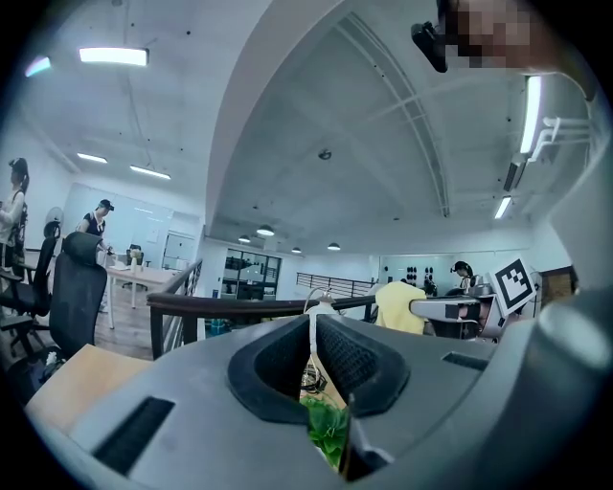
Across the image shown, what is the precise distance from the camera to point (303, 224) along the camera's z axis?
6.64 m

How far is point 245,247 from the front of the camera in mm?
6928

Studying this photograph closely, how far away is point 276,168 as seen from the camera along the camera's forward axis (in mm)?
3325

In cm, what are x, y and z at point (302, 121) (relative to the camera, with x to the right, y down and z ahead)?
(-9.7, -207.9, 201.4)

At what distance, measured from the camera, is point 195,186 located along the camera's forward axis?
3.78 meters

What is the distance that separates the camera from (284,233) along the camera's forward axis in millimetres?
7787

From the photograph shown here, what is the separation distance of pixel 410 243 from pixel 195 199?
744.7 cm

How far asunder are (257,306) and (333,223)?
229.25 inches

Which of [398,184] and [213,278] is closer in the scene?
[398,184]

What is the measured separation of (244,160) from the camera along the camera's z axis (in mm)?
3048

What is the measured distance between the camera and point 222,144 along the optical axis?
1.03 m

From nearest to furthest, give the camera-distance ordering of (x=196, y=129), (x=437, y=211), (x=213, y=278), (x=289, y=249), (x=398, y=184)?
(x=196, y=129)
(x=398, y=184)
(x=437, y=211)
(x=213, y=278)
(x=289, y=249)

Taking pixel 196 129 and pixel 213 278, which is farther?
pixel 213 278

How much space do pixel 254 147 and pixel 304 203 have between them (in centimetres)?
250.2

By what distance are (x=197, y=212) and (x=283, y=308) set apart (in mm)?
4888

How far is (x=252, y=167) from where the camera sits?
3.31 metres

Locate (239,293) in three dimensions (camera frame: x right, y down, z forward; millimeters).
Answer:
(-3605, 2649, 7045)
